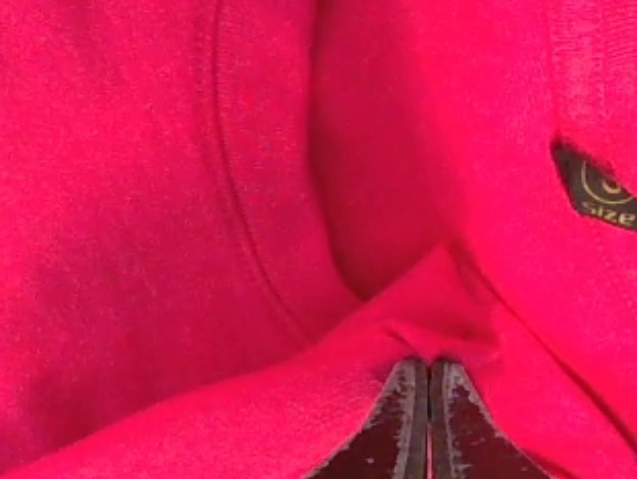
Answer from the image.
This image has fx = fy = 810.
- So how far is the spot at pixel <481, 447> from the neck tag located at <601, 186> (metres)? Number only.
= 0.076
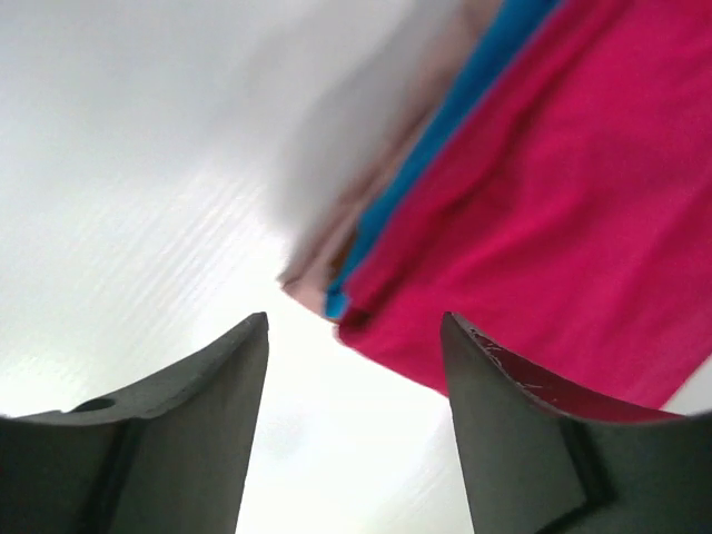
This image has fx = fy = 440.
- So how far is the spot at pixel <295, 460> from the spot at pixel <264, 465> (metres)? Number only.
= 0.020
